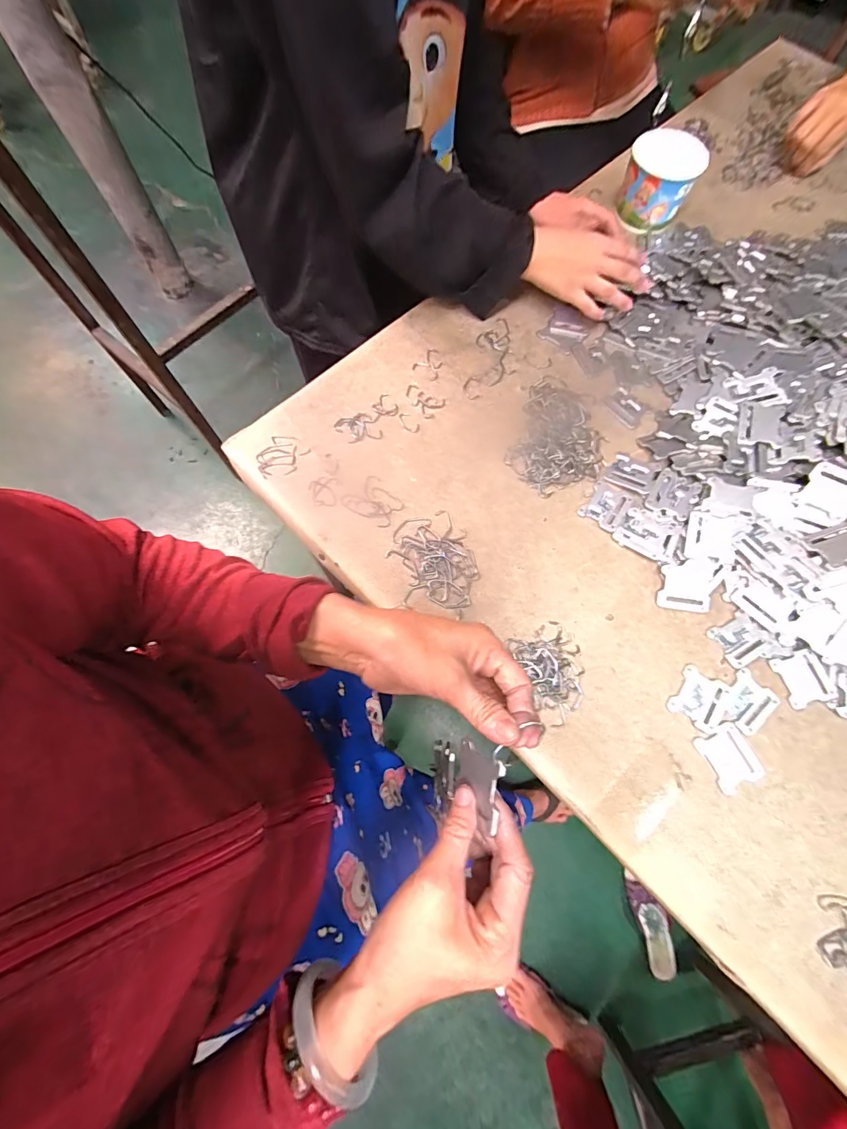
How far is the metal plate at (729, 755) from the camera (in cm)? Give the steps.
Edges: (719, 727), (753, 783)
True size: about 6.0 cm
Size in pixels = sqrt((753 - 719)^2 + (783 - 727)^2) = 66 px
Focal length: about 430 px
Distance = focal length * true size / size in pixels = 430 * 6.0 / 66 = 39.1 cm
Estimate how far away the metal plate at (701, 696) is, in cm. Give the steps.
Edges: (674, 694), (725, 721)
True size: about 5.5 cm
Size in pixels = sqrt((725 - 674)^2 + (721 - 694)^2) = 58 px
Distance = focal length * true size / size in pixels = 430 * 5.5 / 58 = 40.8 cm
